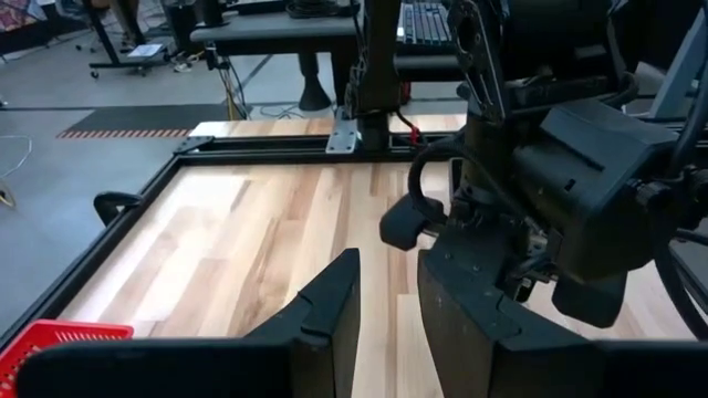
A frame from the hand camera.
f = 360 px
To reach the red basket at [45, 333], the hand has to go left.
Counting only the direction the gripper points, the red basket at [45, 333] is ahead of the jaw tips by 187 millimeters.
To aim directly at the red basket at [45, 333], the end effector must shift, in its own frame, down.
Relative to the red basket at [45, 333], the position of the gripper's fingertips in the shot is higher.
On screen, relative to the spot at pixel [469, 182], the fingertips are lower.
